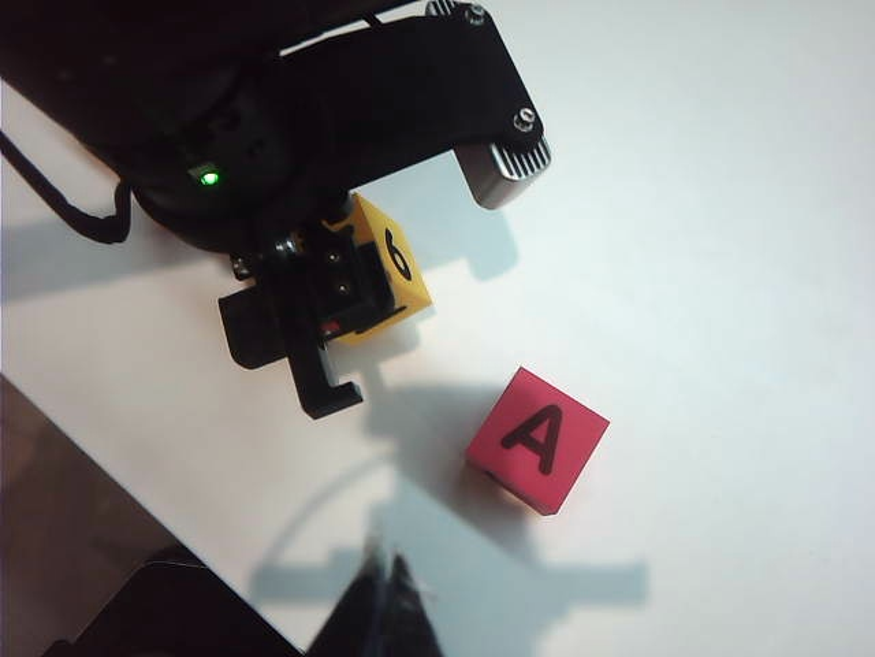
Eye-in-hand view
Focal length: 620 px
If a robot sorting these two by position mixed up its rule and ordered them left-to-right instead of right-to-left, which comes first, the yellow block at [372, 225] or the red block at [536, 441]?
The yellow block.
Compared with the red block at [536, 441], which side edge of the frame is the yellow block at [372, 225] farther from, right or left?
Right.
